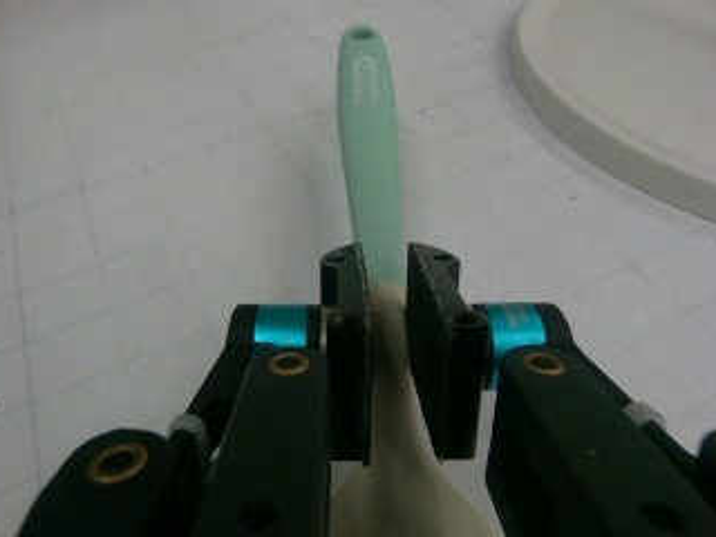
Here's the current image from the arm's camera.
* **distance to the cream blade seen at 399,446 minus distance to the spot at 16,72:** -12.8 cm
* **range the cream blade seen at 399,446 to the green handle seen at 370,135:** 8.2 cm
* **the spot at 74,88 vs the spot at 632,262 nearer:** the spot at 632,262
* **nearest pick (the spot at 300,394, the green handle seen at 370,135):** the spot at 300,394
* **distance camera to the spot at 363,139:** 13.4 cm
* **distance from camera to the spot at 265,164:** 17.7 cm
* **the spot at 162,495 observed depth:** 4.9 cm
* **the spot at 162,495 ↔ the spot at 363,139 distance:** 10.5 cm
